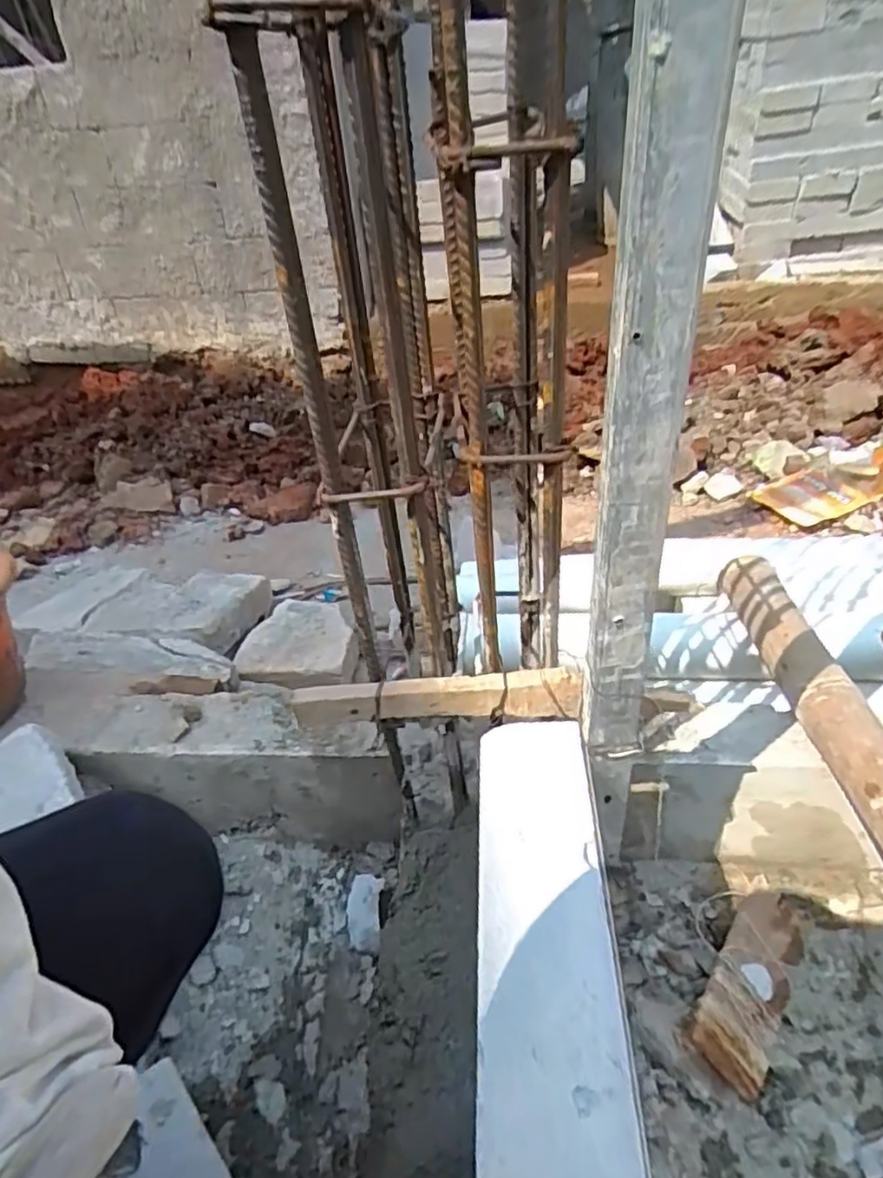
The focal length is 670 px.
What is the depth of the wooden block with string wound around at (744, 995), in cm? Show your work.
Opposite edges: (773, 892), (722, 1078)
Real size ≈ 18.9 cm
Size in the image = √((773 − 722)² + (1078 − 892)²) = 193 px
Distance = focal length × real size / size in the image = 670 × 18.9 / 193 = 65.6 cm
